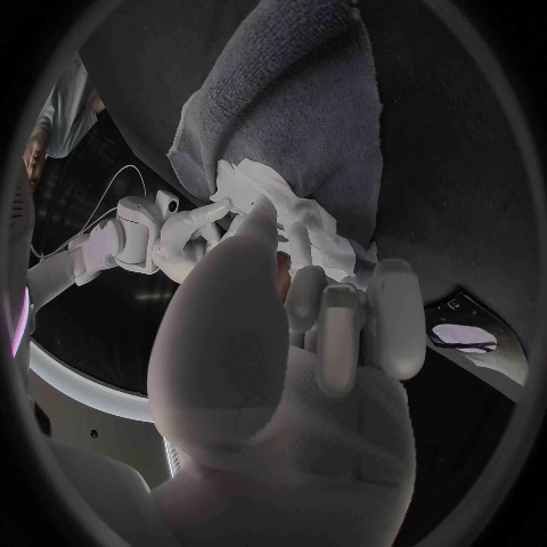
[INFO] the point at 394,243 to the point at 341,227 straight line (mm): 45
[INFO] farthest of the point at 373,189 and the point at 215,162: point at 215,162
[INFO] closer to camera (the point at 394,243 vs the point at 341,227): point at 394,243
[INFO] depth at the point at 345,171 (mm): 72
